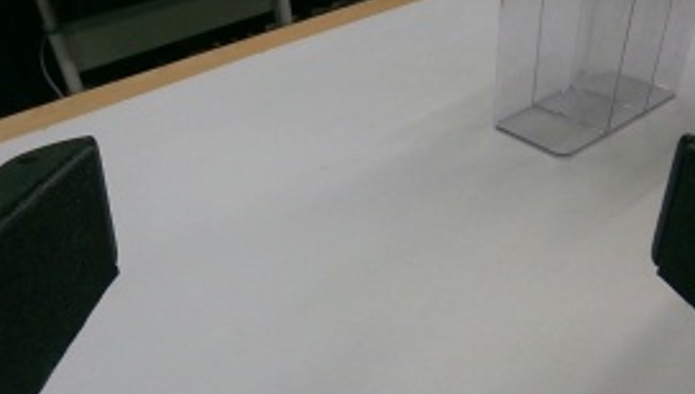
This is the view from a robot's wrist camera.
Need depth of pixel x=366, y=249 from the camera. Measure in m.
~0.292 meters.
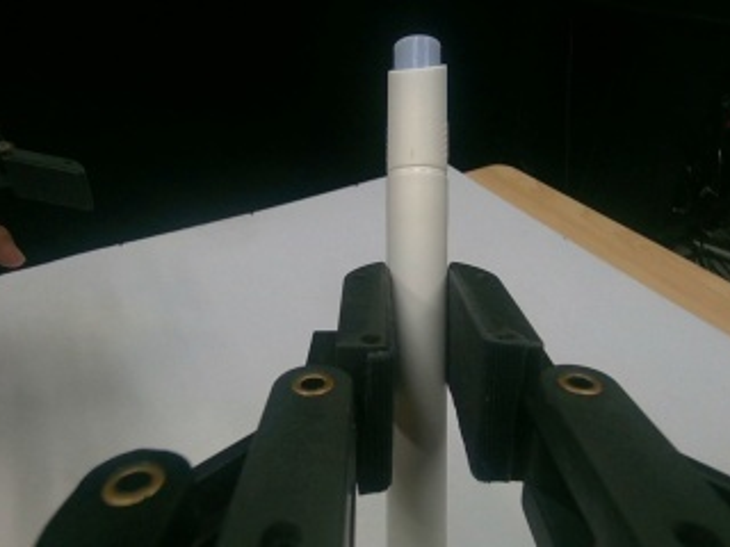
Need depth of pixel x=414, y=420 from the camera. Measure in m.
~0.089 meters.
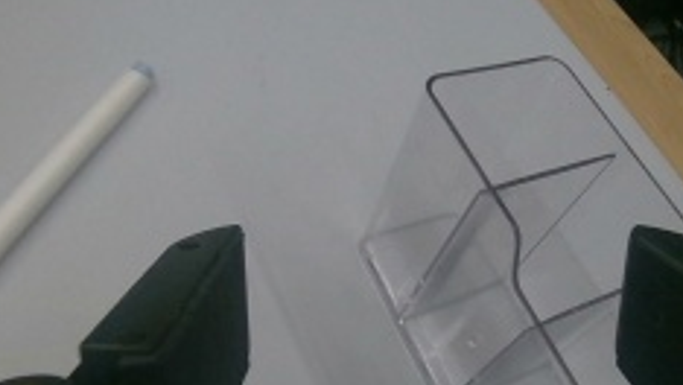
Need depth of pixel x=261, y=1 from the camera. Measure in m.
~0.369 meters.
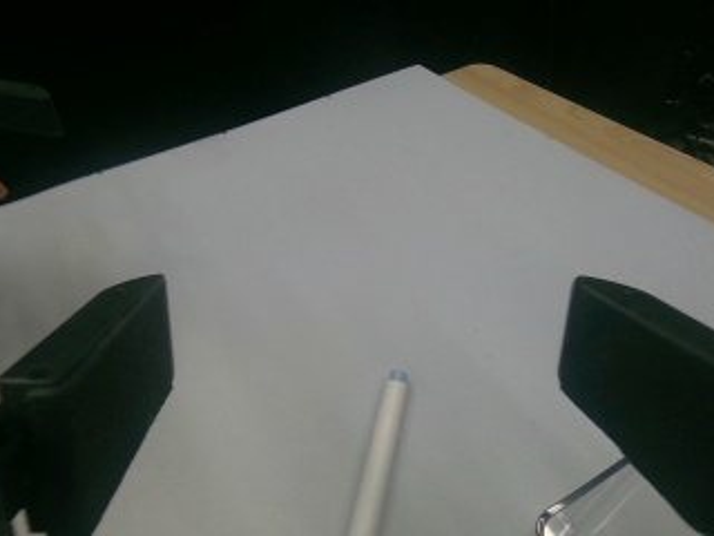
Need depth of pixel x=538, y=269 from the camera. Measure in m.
~0.351 meters.
